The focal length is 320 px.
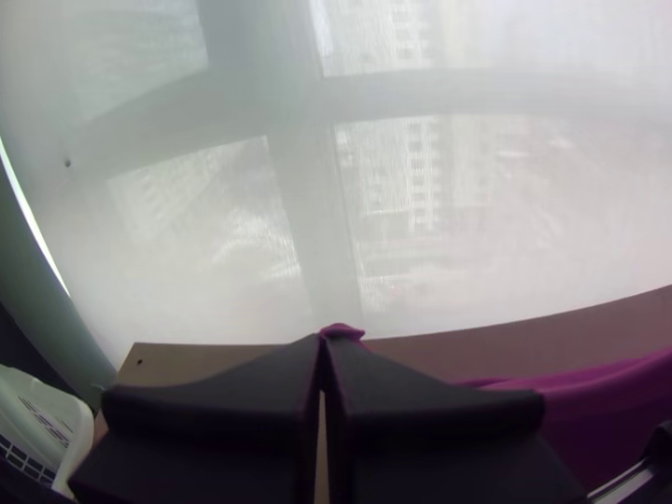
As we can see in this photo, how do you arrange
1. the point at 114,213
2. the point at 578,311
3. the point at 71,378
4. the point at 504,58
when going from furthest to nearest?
the point at 71,378, the point at 114,213, the point at 504,58, the point at 578,311

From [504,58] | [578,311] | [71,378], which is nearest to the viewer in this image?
[578,311]

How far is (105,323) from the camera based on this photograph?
0.56 m

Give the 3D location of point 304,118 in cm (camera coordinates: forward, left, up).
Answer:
(34.6, 3.5, 15.4)

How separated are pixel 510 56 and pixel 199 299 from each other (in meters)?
0.57

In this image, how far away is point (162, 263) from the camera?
1.507ft

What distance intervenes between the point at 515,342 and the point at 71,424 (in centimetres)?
40.5

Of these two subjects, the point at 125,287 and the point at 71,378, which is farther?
the point at 71,378

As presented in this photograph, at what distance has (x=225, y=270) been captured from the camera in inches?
18.17

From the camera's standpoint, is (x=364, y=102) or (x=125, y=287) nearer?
(x=364, y=102)

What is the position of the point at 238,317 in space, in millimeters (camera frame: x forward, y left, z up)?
(511, 162, -109)

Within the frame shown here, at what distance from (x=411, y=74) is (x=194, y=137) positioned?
0.27 m

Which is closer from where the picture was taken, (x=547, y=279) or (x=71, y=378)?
(x=547, y=279)

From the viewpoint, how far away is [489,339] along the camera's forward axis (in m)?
0.24

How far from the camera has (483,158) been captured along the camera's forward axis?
36.9cm

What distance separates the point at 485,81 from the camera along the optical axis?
0.32 m

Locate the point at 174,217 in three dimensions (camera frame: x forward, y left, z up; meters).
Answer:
(0.414, 0.229, 0.051)

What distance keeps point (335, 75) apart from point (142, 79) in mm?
239

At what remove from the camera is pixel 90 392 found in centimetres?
85.1

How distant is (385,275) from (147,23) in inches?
18.66

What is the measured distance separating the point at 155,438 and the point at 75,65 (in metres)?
0.51

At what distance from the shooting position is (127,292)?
500mm

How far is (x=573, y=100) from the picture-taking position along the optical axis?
310mm
